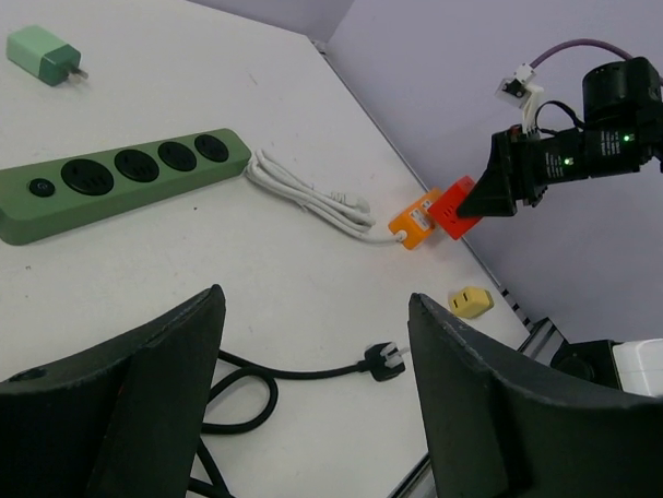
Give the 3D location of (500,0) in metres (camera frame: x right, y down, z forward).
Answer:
(0.277, -0.407, 0.692)

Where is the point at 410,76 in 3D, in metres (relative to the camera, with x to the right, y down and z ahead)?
(0.151, -0.330, 0.818)

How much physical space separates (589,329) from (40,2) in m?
0.88

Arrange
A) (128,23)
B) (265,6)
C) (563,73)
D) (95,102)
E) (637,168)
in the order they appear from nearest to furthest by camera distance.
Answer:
(95,102), (637,168), (128,23), (563,73), (265,6)

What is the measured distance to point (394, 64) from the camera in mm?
832

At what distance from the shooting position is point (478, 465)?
0.260 ft

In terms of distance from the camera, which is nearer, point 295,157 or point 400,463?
point 400,463

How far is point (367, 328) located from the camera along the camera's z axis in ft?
1.53

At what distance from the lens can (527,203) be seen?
51.6 centimetres

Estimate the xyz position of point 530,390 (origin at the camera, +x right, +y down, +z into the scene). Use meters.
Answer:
(0.031, 0.022, 0.067)

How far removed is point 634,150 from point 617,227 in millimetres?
258

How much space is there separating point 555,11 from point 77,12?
2.171 feet

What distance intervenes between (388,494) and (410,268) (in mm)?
294

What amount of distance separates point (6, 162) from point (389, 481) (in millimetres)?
410

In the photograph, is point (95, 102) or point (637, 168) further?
point (637, 168)

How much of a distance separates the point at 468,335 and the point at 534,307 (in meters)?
0.74

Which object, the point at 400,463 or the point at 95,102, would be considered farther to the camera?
the point at 95,102

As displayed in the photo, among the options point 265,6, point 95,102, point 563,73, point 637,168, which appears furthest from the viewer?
point 265,6

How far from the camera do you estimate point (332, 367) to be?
0.41 meters

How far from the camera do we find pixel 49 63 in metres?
0.39

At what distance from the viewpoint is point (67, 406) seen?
61mm

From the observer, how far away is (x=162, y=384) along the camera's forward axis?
0.09m

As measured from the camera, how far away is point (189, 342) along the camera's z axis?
0.11m
